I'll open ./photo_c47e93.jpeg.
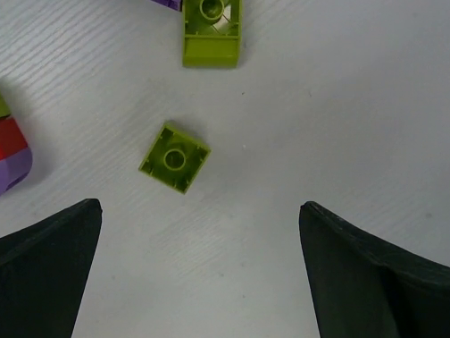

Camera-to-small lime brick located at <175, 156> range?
21.8 cm
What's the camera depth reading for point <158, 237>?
23.8 cm
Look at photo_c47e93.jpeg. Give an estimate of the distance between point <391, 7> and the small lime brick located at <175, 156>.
16.0 cm
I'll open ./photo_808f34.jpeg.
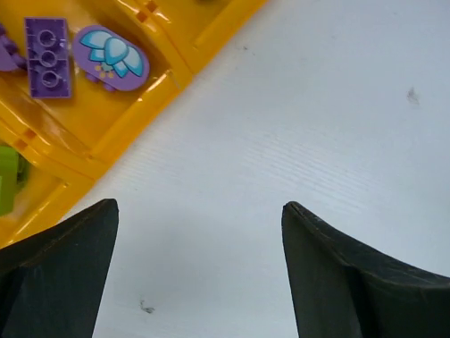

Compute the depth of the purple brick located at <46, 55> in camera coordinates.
27.5 cm
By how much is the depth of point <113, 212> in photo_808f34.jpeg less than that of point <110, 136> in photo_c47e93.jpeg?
7.0 cm
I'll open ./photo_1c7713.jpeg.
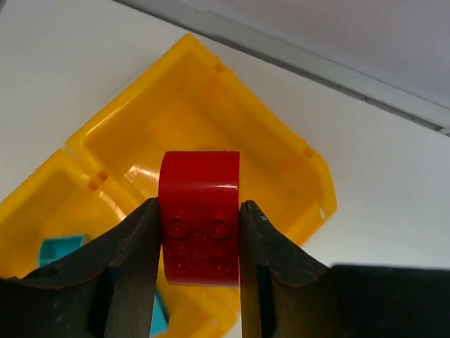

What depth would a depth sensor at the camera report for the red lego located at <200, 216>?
13.3 cm
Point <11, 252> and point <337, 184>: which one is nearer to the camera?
point <11, 252>
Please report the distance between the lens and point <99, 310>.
6.4 cm
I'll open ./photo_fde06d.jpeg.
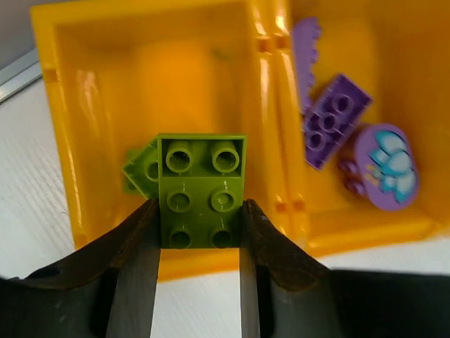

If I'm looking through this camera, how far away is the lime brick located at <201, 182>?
12.7 cm
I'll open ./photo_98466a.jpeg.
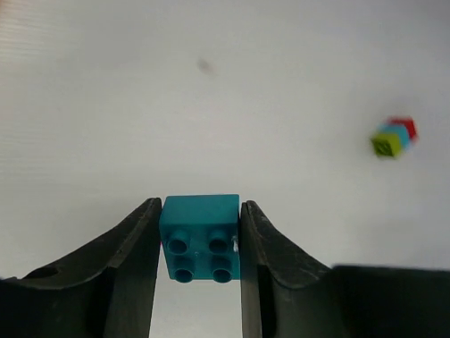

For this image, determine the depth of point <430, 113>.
57.7 cm
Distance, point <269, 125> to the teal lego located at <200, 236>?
29.4 cm
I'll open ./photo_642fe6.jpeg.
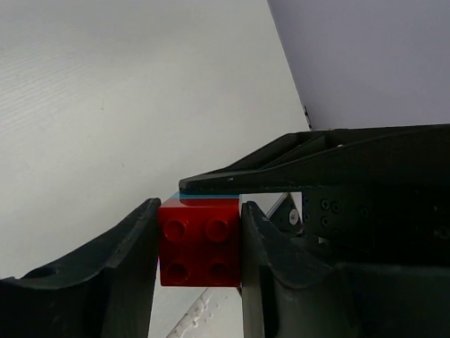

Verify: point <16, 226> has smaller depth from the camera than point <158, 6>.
yes
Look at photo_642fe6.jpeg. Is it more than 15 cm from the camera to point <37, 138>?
yes
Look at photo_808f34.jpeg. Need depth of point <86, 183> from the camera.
27.8 cm
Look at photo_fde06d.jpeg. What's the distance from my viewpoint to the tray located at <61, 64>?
17.5 cm
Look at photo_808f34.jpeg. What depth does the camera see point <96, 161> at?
27.4 cm
